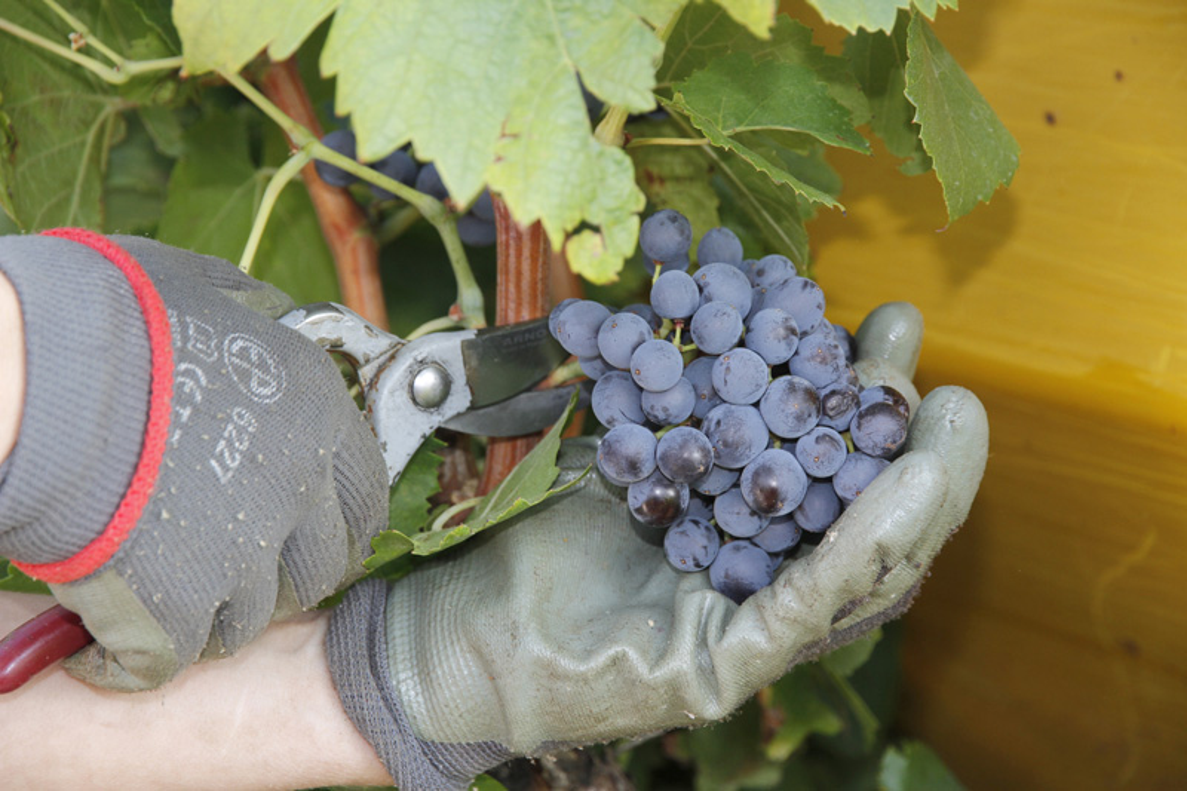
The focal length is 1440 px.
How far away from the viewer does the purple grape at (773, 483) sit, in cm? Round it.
Estimated at 41 centimetres.

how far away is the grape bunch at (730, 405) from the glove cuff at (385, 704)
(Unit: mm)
They're about 146 millimetres apart.

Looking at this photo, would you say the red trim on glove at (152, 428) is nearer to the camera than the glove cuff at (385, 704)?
yes

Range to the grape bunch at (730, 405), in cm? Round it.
Roughly 42 centimetres.

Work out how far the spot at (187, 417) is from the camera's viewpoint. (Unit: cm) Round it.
Somewhere near 38 centimetres.

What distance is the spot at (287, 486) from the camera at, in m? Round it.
I'd estimate 0.40 metres.

